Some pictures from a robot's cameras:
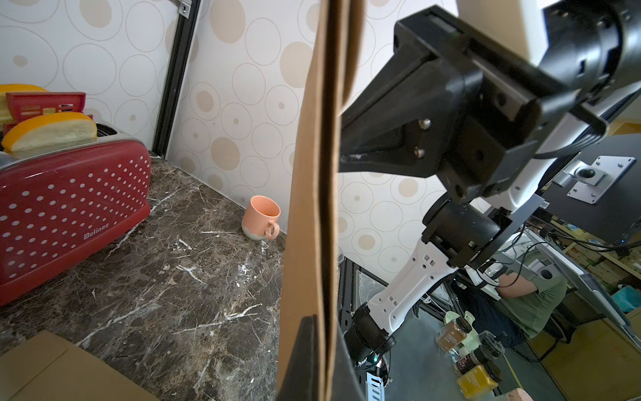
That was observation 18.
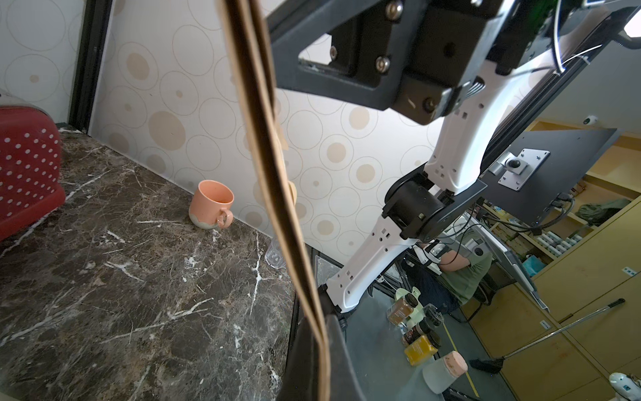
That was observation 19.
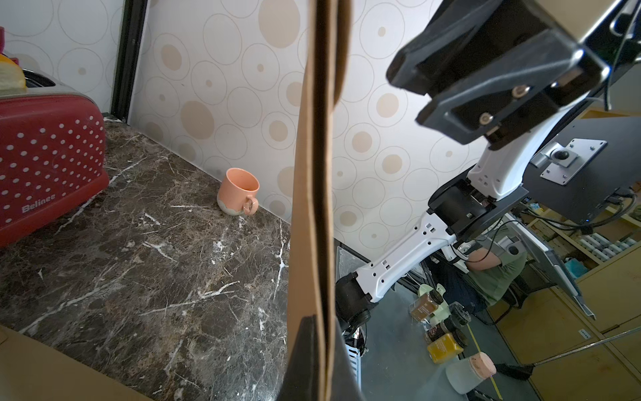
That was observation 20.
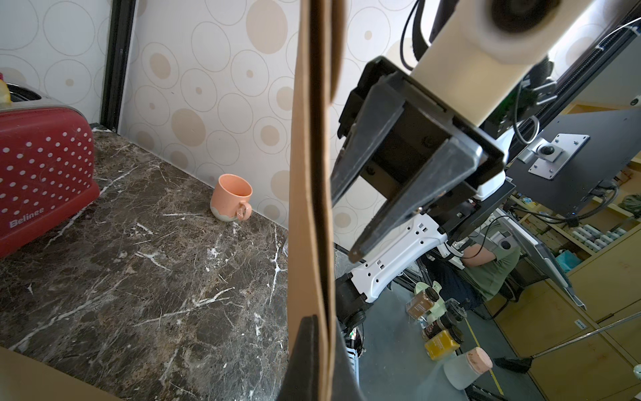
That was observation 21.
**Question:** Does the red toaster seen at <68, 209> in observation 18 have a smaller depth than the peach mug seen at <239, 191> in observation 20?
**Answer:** Yes

